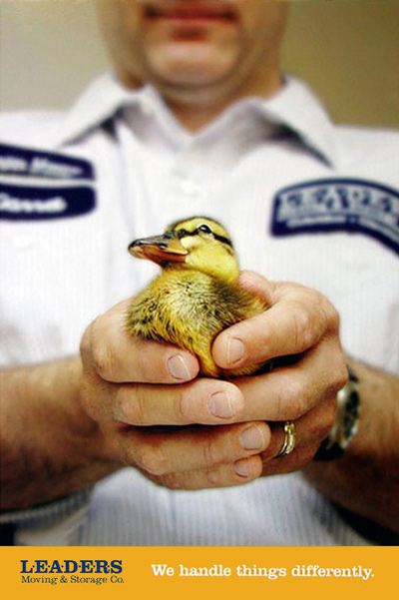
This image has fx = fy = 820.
The camera is separated from the spot at (83, 2) by 543 millimeters.
As far as I can tell, the wristwatch is 504 millimeters from the camera.
The estimated depth of the shirt collar from the camera is 607 millimeters.
Of the spot at (42, 167) and the gold ring, the one sitting further away is the spot at (42, 167).
Of the two, the duckling and the spot at (159, 56), the farther is the spot at (159, 56).
distance from the duckling at (193, 291) to the shirt collar at (271, 109) is roughly 261 millimeters
